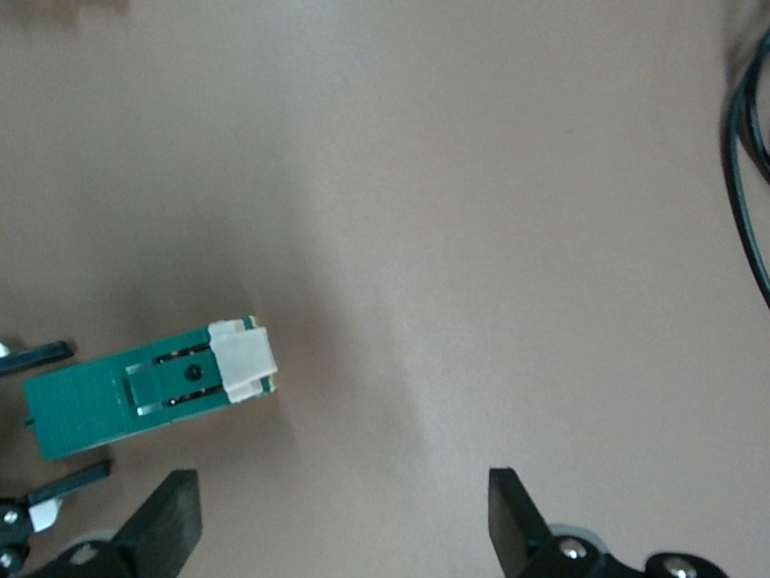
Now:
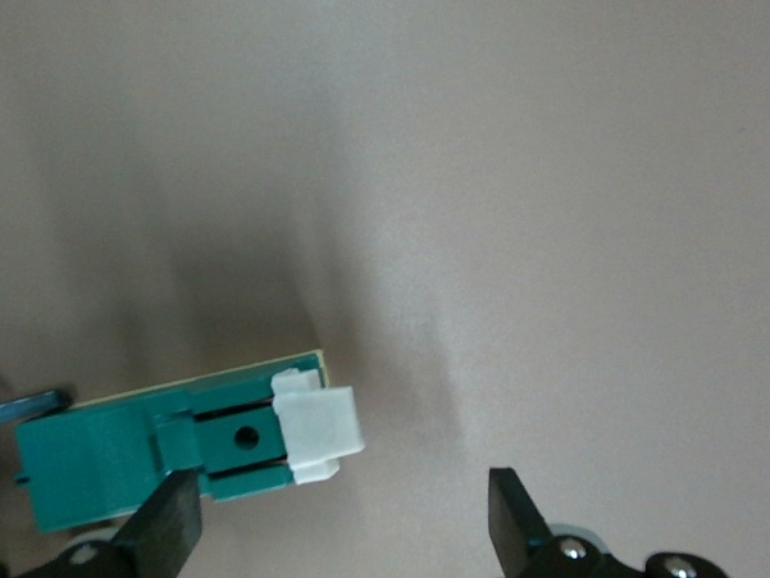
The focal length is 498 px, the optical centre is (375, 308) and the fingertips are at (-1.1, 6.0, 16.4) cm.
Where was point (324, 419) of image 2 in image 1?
[247, 351]
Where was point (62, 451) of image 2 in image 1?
[59, 396]
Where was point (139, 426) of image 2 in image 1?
[116, 373]
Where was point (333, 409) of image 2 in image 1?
[253, 343]
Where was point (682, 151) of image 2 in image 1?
[528, 150]
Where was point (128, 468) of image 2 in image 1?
[109, 407]
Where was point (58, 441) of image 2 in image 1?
[56, 389]
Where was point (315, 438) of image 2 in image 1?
[241, 367]
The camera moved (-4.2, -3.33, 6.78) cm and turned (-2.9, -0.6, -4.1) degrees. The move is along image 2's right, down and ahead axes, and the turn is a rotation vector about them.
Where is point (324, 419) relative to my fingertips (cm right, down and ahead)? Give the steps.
Same point in image 1: (247, 351)
Lens distortion: small
With the camera's turn undone = (247, 351) rotated by (2.9, 0.6, 4.1) degrees = (251, 317)
Parallax in y = 317 - 419 = -102 px
Pixels from centre = 317 - 308 = 9 px
Depth = (focal length · move down - pixels from centre · move ahead) / parallax = (498 · (-3.33) - 9 · 6.78) / (-102) = (-1658.34 - 61.02) / (-102) = -1719.36 / (-102) = 16.9 cm
Right of the camera = (x - centre x) · depth / focal length = (324 - 375) · 16.9 / 498 = -1.7 cm
Down from the camera = (y - centre y) · depth / focal length = (419 - 308) · 16.9 / 498 = 3.8 cm
Offset = (right, down, depth) - fingertips = (-1.7, 3.8, 16.9) - (-1.1, 6.0, 16.4) = (-0.6, -2.2, 0.5) cm
Between the fingers? no
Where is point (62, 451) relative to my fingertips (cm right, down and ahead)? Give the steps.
Same point in image 1: (59, 396)
Lens distortion: small
With the camera's turn undone = (59, 396) rotated by (2.9, 0.6, 4.1) degrees = (64, 347)
Parallax in y = 347 - 451 = -104 px
Pixels from centre = 347 - 308 = 39 px
Depth = (focal length · move down - pixels from centre · move ahead) / parallax = (498 · (-3.33) - 39 · 6.78) / (-104) = (-1658.34 - 264.42) / (-104) = -1922.76 / (-104) = 18.5 cm
Right of the camera ≈ -11.8 cm
Down from the camera ≈ 5.4 cm
Offset = (right, down, depth) - fingertips = (-11.8, 5.4, 18.5) - (-1.1, 6.0, 16.4) = (-10.7, -0.6, 2.1) cm
Between the fingers? no
